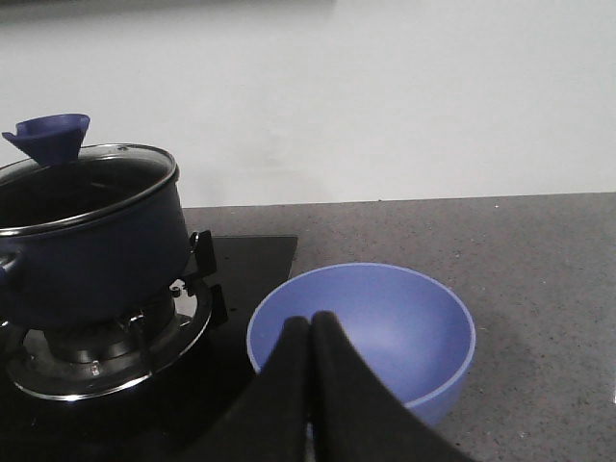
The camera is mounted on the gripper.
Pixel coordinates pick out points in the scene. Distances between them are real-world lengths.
The spot at pixel <382, 119> lies at a distance from the spot at pixel <15, 13> of about 46.8 cm.
The spot at pixel <100, 335> lies at roughly 38.3 cm from the camera.
The depth of the spot at pixel <222, 377> is 37.9 cm.
